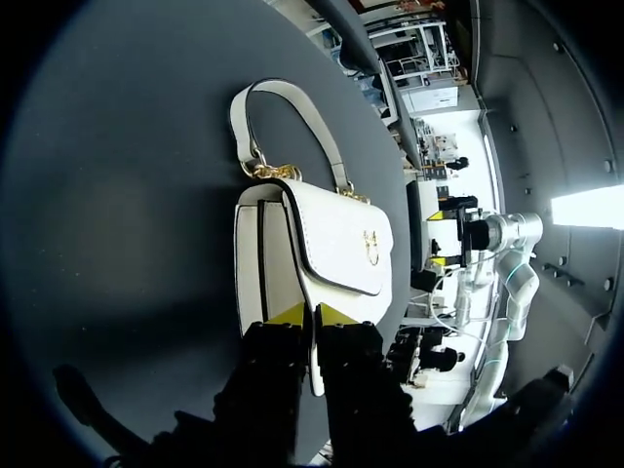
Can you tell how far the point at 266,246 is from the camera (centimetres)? 12.1 centimetres
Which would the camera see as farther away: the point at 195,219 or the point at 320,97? The point at 320,97
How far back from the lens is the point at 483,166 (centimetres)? 398.3 centimetres
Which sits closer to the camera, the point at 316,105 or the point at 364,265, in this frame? The point at 364,265
